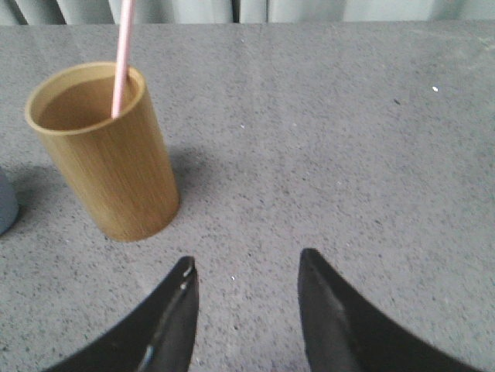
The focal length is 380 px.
Input: Roughly how long would you say the cup located at 114,162 is in centimetres? Tell me briefly.
Output: 14.7 cm.
Input: Let's figure out how wide the cup located at 114,162 is. Report lengths in centimetres. Tell me briefly.
Output: Probably around 7.7 cm.
Input: How far back from the lens is the cup located at 114,162 in centimetres? Answer in a sentence.
Output: The cup located at 114,162 sits about 26.1 cm away.
